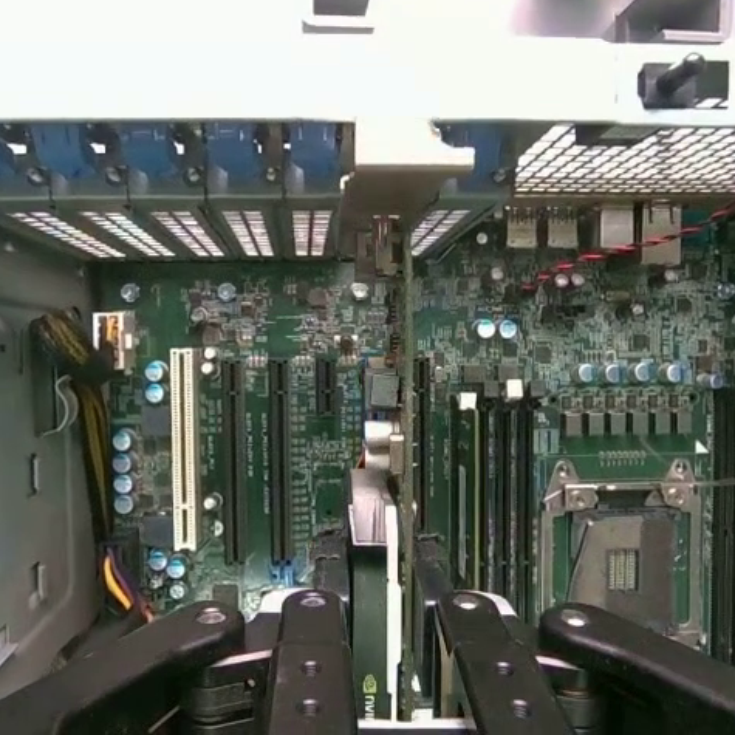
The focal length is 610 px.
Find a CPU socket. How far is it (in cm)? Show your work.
Position in the image: (619, 557)
Edge pixels: (540, 551), (701, 551)
Apparent size = 701 − 540 = 161 px
Physical size ≈ 7.7 cm
Depth = focal length × physical size ÷ apparent size = 610 × 7.7 ÷ 161 = 29.2 cm
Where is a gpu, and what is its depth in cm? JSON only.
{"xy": [378, 526], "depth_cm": 13.7}
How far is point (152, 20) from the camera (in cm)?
27.9
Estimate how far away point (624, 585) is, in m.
0.281
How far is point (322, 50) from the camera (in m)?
0.119
